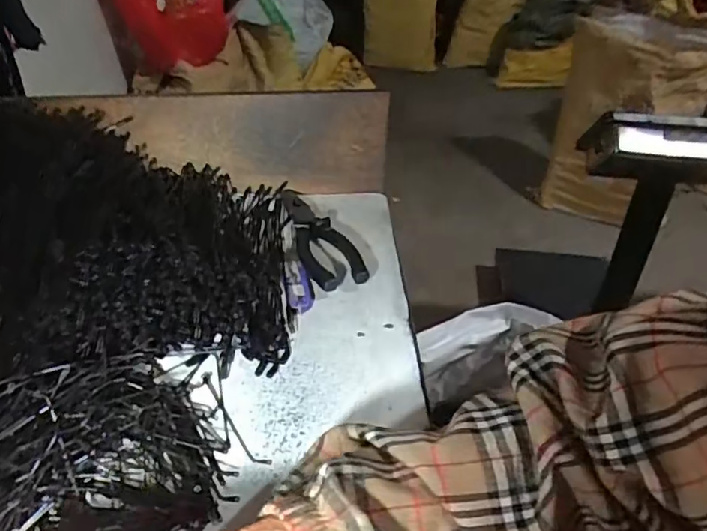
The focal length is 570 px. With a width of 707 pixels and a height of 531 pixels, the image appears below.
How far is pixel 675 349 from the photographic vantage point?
261 millimetres

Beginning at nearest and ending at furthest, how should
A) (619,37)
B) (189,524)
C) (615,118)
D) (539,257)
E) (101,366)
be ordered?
(189,524), (101,366), (615,118), (539,257), (619,37)

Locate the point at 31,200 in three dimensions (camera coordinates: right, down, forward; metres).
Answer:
(-0.238, -0.048, 0.410)

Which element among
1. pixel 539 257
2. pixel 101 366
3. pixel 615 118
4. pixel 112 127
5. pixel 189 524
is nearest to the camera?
pixel 189 524

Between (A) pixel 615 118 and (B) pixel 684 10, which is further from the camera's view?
(B) pixel 684 10

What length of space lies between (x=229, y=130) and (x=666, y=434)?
1.538 ft

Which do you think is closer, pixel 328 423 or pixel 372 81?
pixel 328 423

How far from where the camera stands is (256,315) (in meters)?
0.433

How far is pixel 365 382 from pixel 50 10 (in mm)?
1257

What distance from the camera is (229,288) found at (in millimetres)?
425

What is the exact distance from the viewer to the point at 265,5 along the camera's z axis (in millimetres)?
2202

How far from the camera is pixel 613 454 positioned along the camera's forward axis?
9.87 inches

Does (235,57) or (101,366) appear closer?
(101,366)

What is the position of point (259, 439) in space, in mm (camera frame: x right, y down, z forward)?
(-60, 111, 364)

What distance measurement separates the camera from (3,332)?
1.139 feet

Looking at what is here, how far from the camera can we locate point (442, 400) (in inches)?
39.04

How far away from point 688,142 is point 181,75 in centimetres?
124.7

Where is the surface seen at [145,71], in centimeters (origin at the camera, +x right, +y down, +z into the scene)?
(-59.1, -54.9, 157.3)

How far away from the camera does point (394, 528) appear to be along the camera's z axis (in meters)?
0.248

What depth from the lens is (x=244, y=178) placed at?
0.611 metres

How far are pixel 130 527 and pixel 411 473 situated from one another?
0.542 feet

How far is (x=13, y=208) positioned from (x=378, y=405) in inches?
11.66

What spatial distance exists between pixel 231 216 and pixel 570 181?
1629mm
